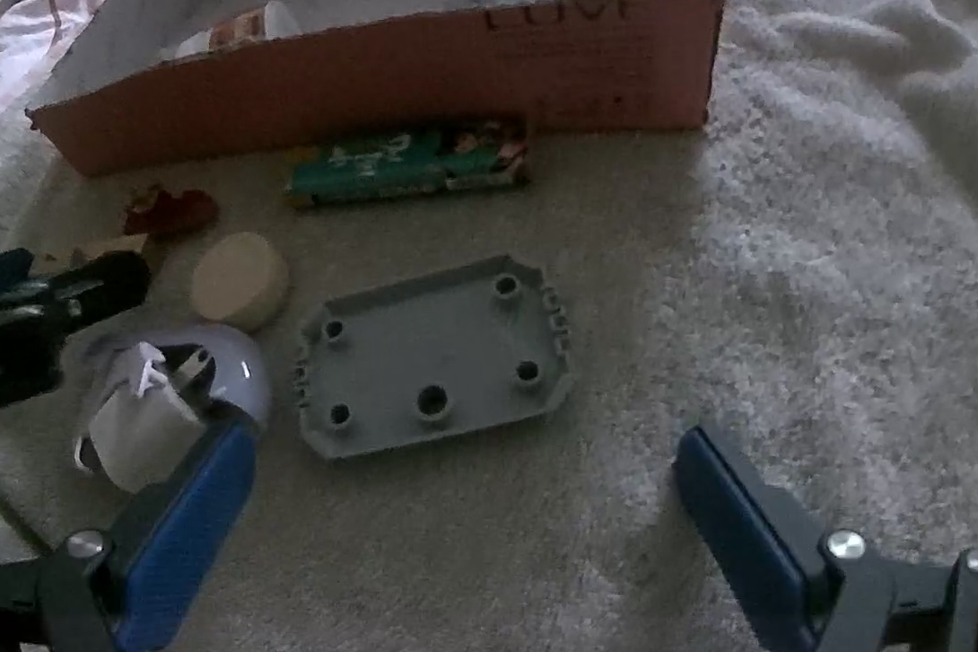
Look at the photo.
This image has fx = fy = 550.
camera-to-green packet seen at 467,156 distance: 15.5cm
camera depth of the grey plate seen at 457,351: 13.5cm
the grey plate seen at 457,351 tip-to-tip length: 7.0cm
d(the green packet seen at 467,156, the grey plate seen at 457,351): 5.7cm
